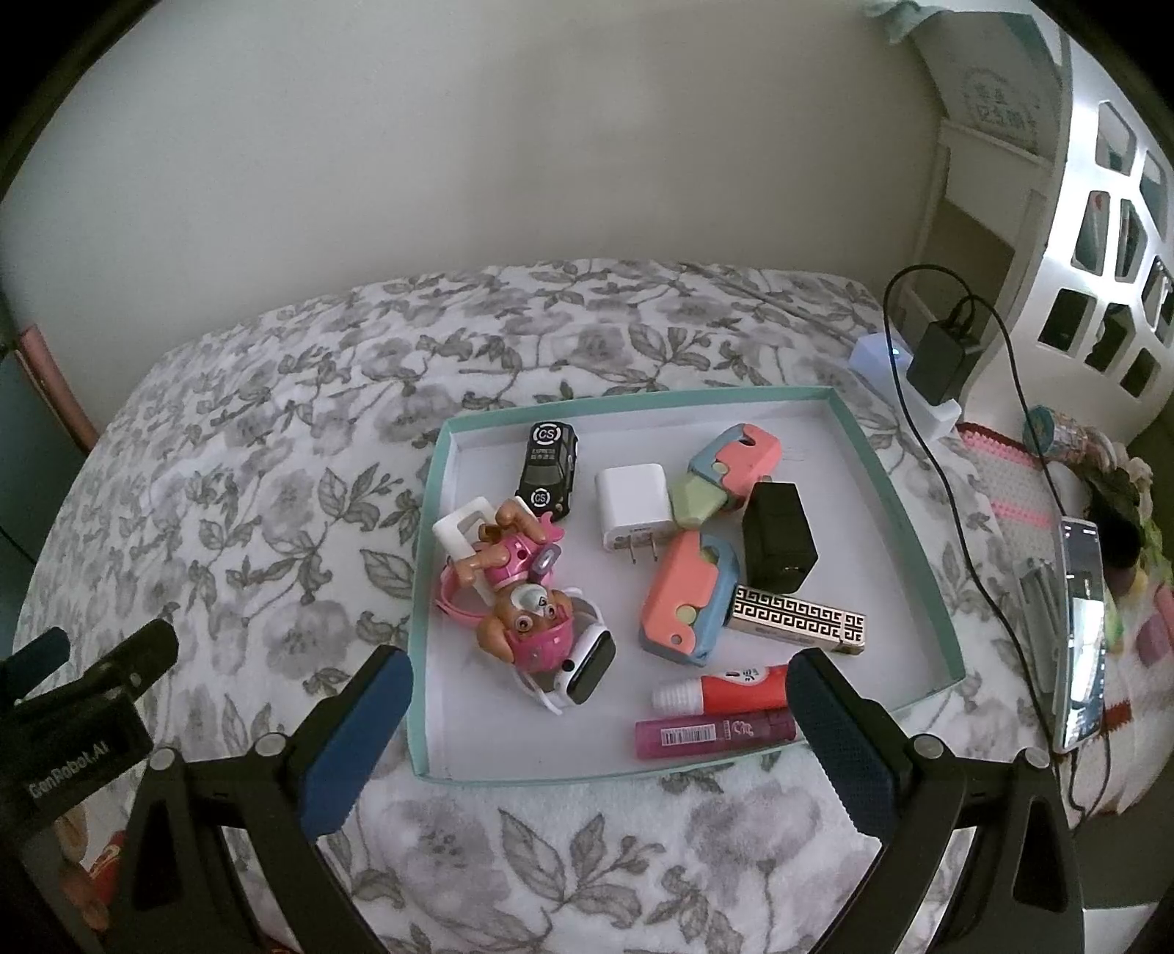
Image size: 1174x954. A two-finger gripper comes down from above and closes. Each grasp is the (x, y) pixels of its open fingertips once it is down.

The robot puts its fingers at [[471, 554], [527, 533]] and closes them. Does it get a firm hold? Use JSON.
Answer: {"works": false, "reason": "too_narrow"}

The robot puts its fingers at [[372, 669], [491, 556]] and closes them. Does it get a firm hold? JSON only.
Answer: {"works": false, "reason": "finger_hits_object"}

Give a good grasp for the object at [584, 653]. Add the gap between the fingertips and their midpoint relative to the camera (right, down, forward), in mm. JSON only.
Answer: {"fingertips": [[462, 625], [588, 564]], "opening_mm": 70, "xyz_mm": [-34, 38, 219]}

